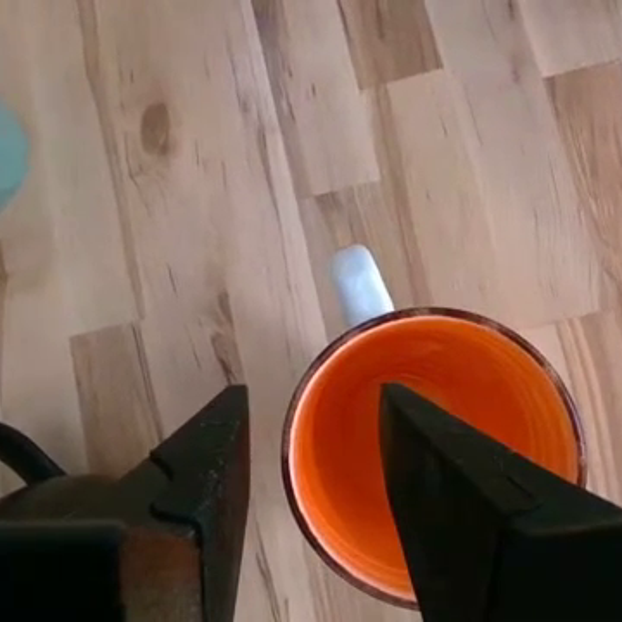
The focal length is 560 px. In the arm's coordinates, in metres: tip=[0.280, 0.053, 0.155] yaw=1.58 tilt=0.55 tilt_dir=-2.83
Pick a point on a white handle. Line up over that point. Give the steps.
White handle: pixel (361, 287)
Going straight down, the gripper lands at: (343, 409)
Gap right in the picture: about 0.007 m
Gap up in the picture: about 0.040 m
Picture right, in the arm's axes = (cos(yaw), sin(yaw)) = (cos(1.58), sin(1.58)) = (-0.009, 1.000)
Picture up, in the arm's axes = (-sin(yaw), cos(yaw)) = (-1.000, -0.009)
Move = gap right * picture right + gap up * picture up = 0.007 * (-0.009, 1.000) + 0.040 * (-1.000, -0.009) = (-0.040, 0.007) m
Target = tip + move = (0.280, 0.053) + (-0.040, 0.007) = (0.240, 0.060) m
Length of the move = sqrt((-0.040)^2 + 0.007^2) = 0.041 m
Already lined up (within 0.02 m)? 0.041 >= 0.02, so no
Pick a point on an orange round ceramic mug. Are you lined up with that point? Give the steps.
Orange round ceramic mug: pixel (441, 351)
Going straight down, the gripper lands at: (343, 409)
Gap right in the picture: about 0.032 m
Gap up in the picture: about 0.019 m
Picture right, in the arm's axes = (cos(yaw), sin(yaw)) = (cos(1.58), sin(1.58)) = (-0.009, 1.000)
Picture up, in the arm's axes = (-sin(yaw), cos(yaw)) = (-1.000, -0.009)
Move = gap right * picture right + gap up * picture up = 0.032 * (-0.009, 1.000) + 0.019 * (-1.000, -0.009) = (-0.019, 0.032) m
Target = tip + move = (0.280, 0.053) + (-0.019, 0.032) = (0.261, 0.085) m
Length of the move = sqrt((-0.019)^2 + 0.032^2) = 0.037 m
Lined up (within 0.02 m)? 0.037 >= 0.02, so no
